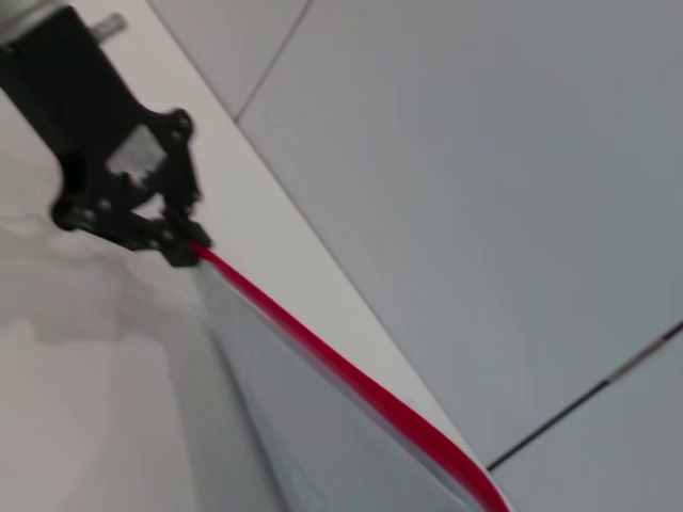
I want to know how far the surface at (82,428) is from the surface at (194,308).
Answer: about 13.0 centimeters
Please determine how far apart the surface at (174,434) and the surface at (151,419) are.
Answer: about 1.6 centimeters
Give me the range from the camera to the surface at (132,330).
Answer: about 41.5 centimeters
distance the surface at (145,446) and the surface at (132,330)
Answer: about 8.2 centimeters
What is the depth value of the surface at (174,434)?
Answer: about 38.0 centimeters
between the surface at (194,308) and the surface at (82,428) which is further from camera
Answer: the surface at (194,308)
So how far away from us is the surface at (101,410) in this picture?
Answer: about 36.3 centimeters
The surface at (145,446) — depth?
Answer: about 36.4 centimeters
